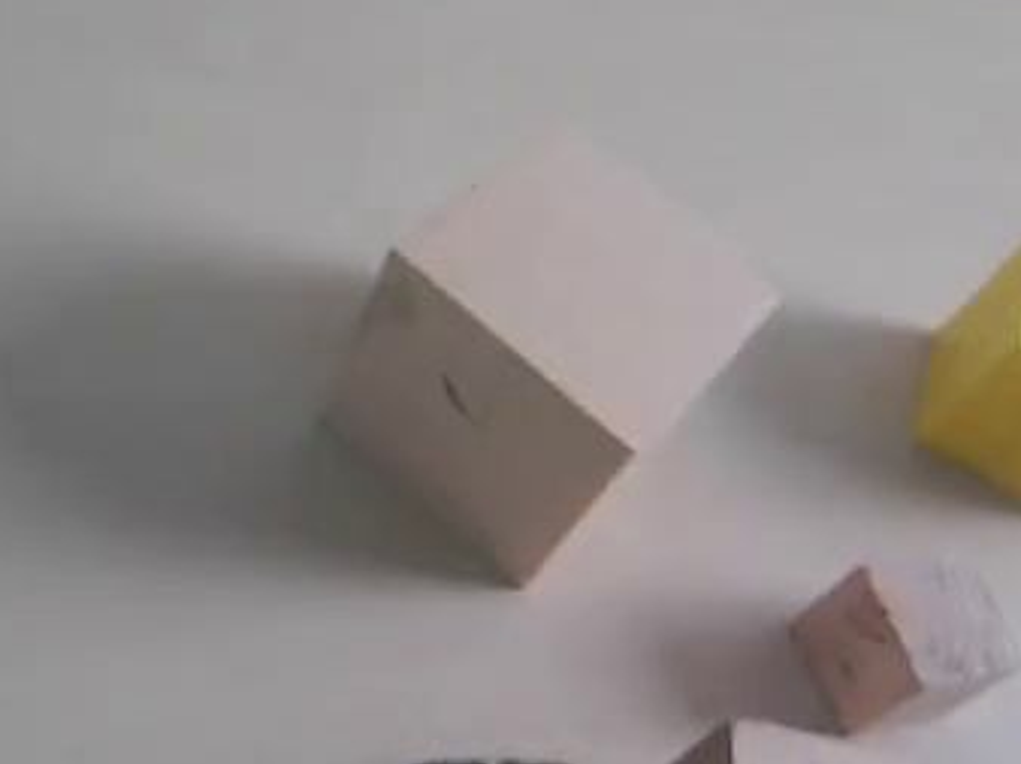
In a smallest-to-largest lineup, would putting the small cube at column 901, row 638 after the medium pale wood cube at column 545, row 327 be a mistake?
yes
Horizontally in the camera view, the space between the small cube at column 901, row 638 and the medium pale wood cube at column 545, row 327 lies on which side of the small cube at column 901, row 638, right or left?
left
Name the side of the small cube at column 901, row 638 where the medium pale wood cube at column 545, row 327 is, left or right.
left
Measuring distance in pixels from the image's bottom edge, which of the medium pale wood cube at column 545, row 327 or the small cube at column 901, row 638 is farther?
the medium pale wood cube
